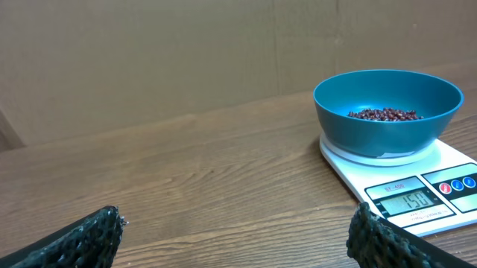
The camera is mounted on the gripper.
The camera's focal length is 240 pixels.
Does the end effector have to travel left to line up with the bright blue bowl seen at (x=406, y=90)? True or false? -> False.
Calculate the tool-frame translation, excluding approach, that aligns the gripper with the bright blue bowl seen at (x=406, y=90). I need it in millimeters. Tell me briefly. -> Move 249 mm right and 26 mm down.
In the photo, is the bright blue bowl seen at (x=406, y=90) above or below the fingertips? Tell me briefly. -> The bright blue bowl seen at (x=406, y=90) appears above the fingertips in the photo.
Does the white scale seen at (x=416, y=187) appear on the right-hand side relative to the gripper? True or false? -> True.
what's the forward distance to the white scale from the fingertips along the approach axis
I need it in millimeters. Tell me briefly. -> Around 151 mm forward.
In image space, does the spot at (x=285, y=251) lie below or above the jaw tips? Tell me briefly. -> In the picture, the spot at (x=285, y=251) is below the jaw tips.
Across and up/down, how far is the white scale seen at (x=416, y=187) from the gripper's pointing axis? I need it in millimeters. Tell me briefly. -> You'd move 204 mm right and 104 mm down.
